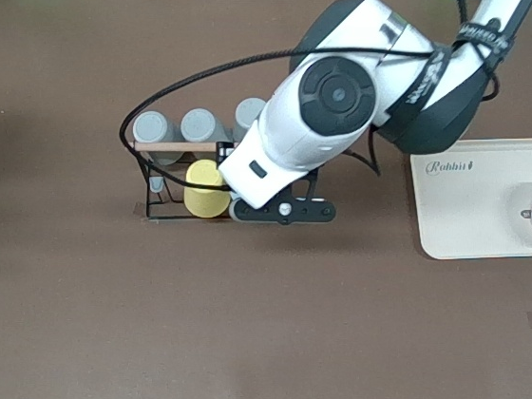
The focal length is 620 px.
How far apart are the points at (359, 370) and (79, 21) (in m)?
0.850
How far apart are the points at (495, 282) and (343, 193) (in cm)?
30.1
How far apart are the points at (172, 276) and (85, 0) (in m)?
0.600
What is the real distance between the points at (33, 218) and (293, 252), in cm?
46.5
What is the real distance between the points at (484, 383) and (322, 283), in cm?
30.5
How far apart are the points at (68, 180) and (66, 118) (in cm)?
12.8
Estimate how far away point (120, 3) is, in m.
1.257
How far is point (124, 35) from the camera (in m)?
1.233
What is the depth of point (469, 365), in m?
1.023
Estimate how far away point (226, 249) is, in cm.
108.8
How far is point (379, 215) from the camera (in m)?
1.110
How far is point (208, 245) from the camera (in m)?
1.090
